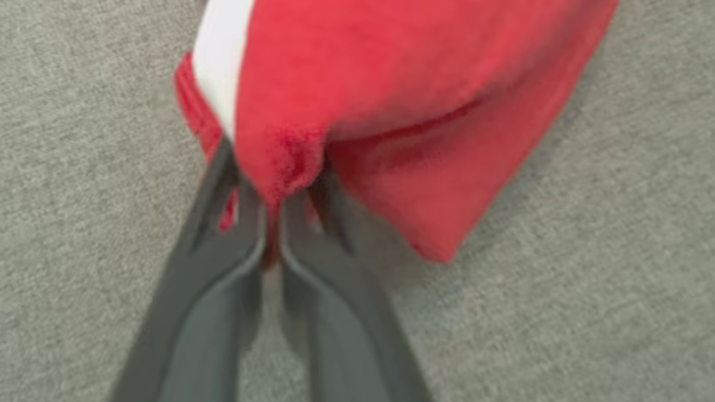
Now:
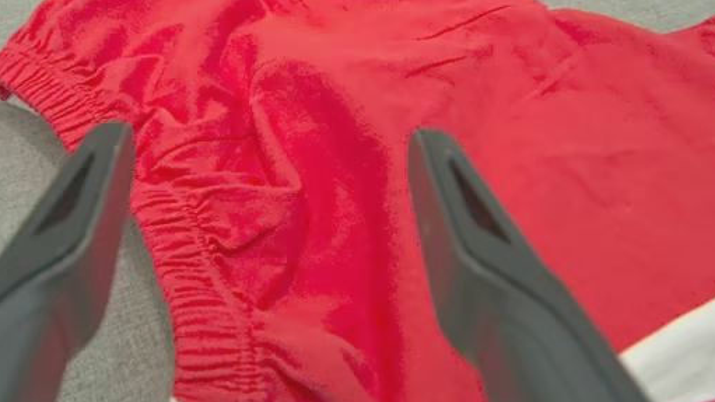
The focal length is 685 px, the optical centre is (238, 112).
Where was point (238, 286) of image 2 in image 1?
out of view
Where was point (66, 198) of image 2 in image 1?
on the gripper
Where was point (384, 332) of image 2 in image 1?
out of view
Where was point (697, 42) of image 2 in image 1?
out of view
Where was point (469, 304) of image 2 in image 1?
on the gripper
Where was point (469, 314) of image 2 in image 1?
on the gripper
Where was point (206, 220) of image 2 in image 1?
out of view
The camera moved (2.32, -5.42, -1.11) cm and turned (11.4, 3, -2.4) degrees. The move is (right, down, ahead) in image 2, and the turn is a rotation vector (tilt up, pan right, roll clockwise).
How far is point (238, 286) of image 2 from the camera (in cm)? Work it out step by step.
Same point in image 1: out of view, so can't triangulate
Depth ≈ 17.5 cm
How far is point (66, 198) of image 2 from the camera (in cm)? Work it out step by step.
Same point in image 1: it moves with the camera, so can't triangulate
Depth ≈ 8.7 cm
